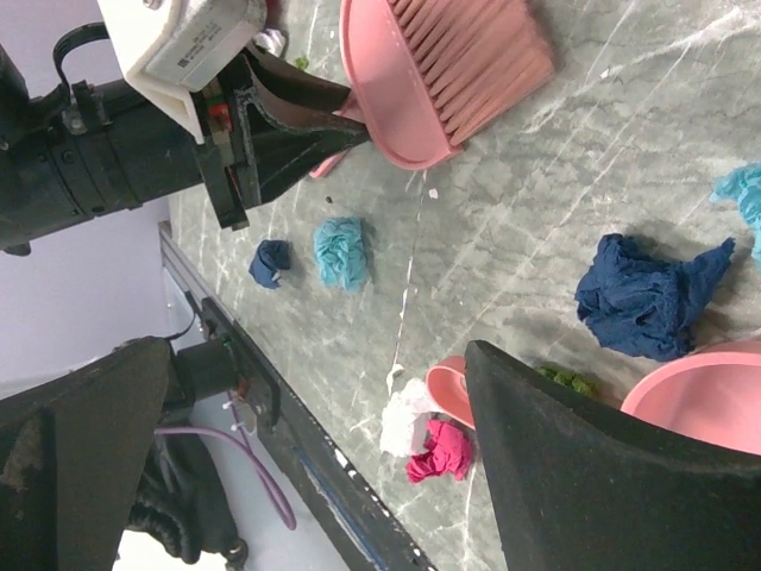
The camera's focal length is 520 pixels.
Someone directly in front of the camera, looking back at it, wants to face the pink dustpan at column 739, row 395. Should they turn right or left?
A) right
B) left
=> B
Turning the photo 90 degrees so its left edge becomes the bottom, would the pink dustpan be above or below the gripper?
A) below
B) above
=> B
